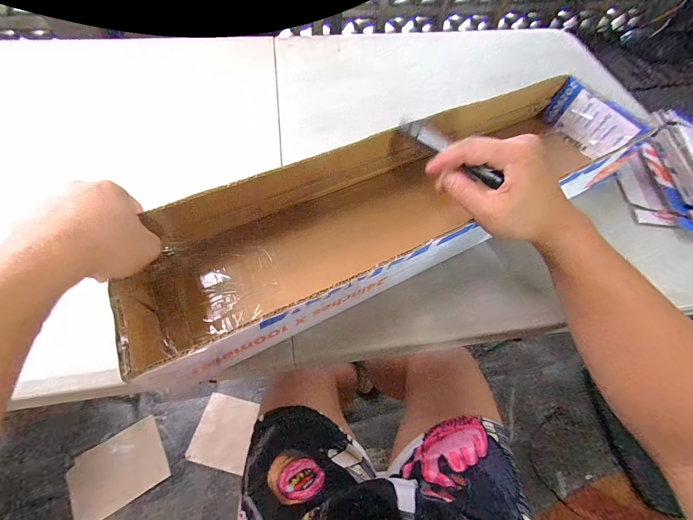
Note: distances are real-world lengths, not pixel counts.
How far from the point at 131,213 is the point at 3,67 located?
566mm

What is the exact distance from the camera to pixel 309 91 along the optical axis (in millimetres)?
546

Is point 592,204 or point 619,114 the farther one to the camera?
point 592,204

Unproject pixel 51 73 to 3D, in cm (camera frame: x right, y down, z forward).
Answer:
(-53.7, -33.9, 55.3)

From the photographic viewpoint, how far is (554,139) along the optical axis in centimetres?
47.9

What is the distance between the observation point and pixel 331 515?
0.361 meters

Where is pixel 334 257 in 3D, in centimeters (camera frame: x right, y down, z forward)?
(-1.6, -0.3, 39.7)

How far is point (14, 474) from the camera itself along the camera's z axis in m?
0.841

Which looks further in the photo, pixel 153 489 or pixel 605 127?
pixel 153 489

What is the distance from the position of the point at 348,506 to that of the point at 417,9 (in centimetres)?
283.1

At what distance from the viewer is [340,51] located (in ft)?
1.863

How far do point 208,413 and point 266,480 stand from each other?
671 millimetres

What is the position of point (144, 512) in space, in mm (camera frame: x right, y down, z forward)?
(-549, 688, 827)

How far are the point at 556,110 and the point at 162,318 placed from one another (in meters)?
0.592

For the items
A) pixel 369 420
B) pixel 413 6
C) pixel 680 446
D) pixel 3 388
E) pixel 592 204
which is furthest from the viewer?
pixel 413 6

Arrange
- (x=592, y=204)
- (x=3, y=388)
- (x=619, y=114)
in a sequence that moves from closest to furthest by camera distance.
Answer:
(x=3, y=388) < (x=619, y=114) < (x=592, y=204)

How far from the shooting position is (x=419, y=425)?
526mm

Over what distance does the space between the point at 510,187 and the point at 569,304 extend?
133 mm

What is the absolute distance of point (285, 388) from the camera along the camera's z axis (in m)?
0.531

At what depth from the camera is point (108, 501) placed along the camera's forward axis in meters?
0.830

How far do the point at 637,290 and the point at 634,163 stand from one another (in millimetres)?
298

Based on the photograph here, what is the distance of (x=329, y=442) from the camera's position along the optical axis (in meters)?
0.446

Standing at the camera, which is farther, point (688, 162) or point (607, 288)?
point (688, 162)
